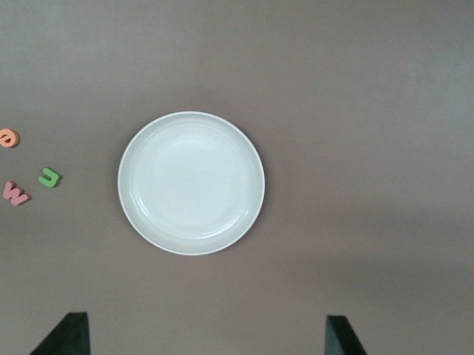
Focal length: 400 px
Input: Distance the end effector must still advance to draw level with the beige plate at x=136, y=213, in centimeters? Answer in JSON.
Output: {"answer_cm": 40.0}
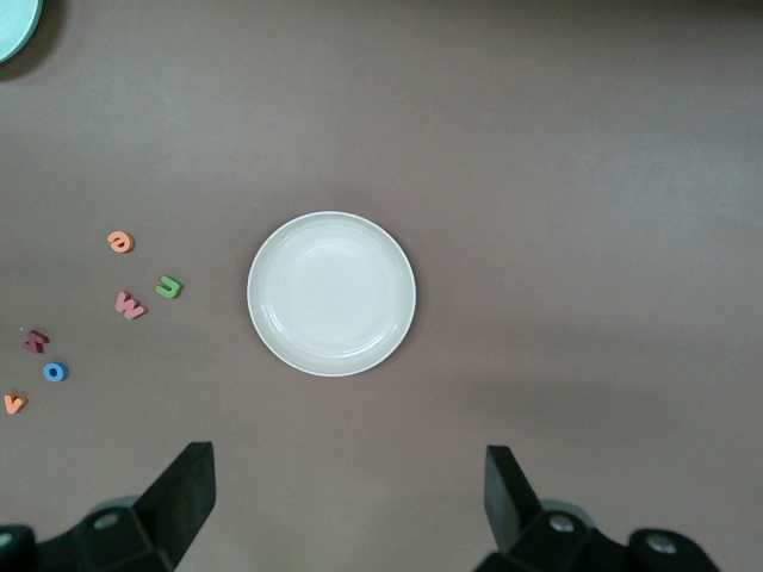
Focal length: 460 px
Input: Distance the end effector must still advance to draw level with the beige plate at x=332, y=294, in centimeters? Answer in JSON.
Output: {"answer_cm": 40.4}
